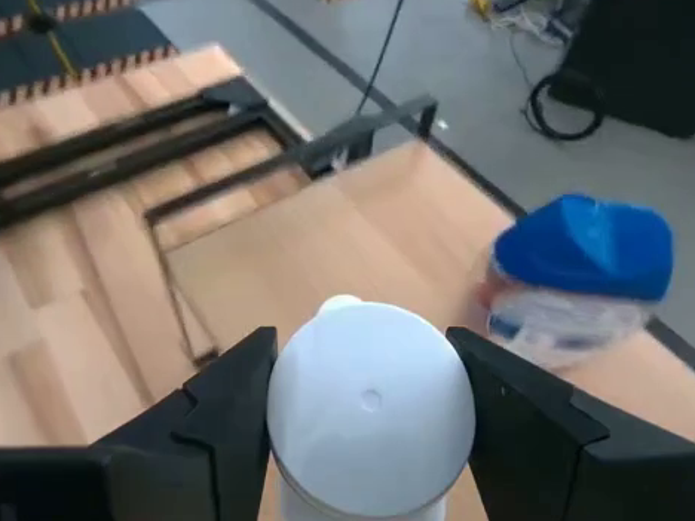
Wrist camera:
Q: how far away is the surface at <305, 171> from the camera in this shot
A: Close to 51.7 cm.
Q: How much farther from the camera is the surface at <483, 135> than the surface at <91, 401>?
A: I'd say 153.6 cm.
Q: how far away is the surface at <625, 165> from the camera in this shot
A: Roughly 186.6 cm.
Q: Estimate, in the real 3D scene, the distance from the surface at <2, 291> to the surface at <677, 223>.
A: I'd say 195.6 cm.
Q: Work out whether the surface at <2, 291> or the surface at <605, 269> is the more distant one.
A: Probably the surface at <2, 291>.
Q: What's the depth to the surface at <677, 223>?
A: It's roughly 171.6 cm from the lens.
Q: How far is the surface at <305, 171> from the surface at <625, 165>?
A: The distance is about 175.6 cm.
